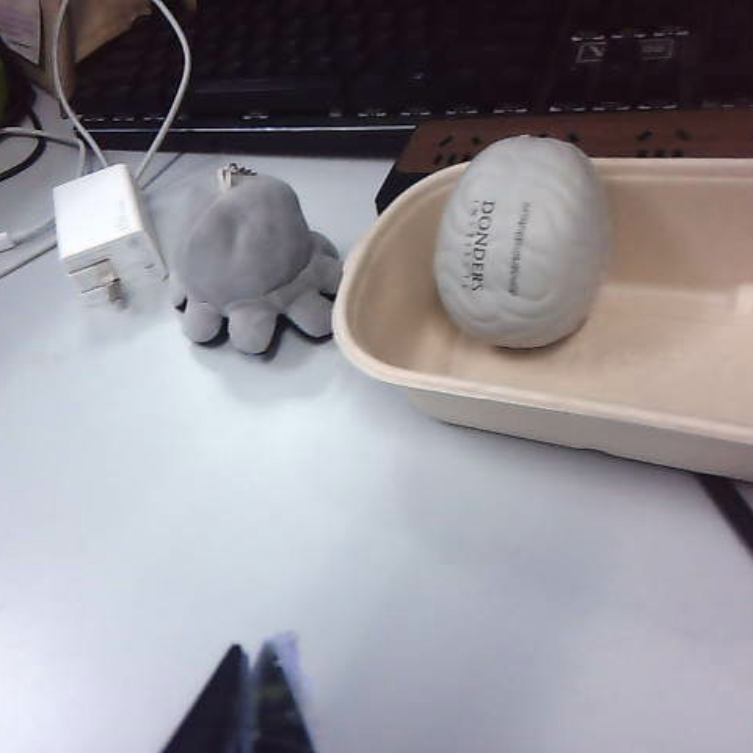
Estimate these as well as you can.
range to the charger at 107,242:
33.9cm.
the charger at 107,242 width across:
4.6cm.
